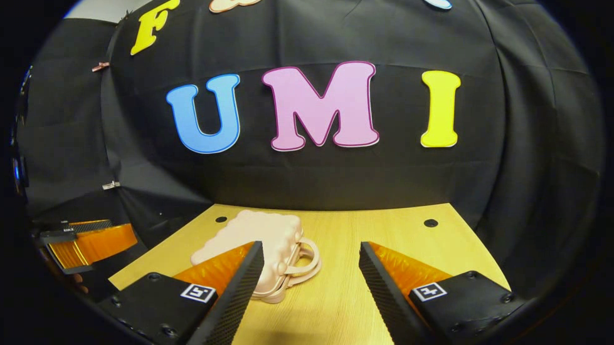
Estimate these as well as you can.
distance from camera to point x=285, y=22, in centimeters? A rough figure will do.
About 49 centimeters
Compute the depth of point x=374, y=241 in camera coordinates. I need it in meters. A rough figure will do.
About 0.61 meters
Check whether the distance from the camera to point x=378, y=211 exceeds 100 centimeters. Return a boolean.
False
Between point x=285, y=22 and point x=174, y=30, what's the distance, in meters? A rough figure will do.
About 0.48 meters
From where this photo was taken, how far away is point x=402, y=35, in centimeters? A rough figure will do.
About 47 centimeters
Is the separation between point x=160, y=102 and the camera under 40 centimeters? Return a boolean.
False
